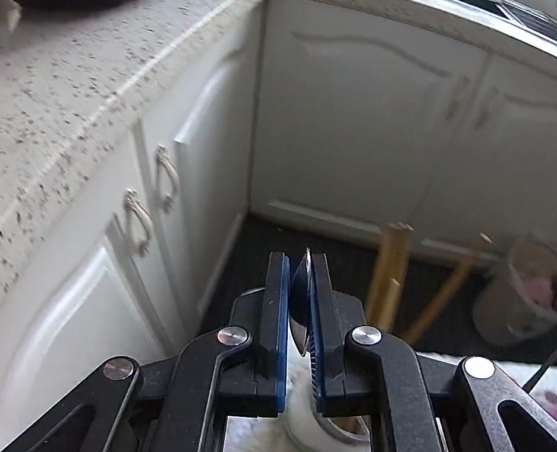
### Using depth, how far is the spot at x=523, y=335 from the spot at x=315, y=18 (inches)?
36.8 inches.

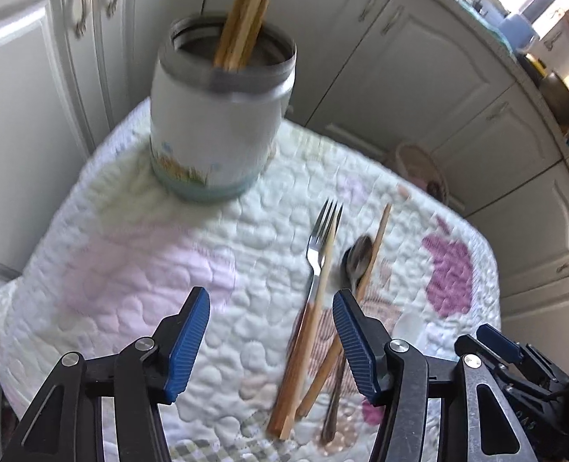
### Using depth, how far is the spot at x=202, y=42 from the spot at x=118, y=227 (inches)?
6.1 inches.

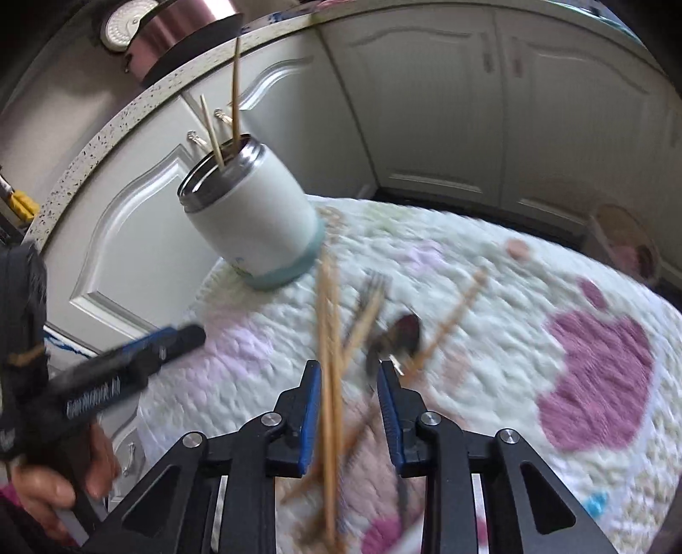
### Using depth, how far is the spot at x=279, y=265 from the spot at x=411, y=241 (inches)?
4.7 inches.

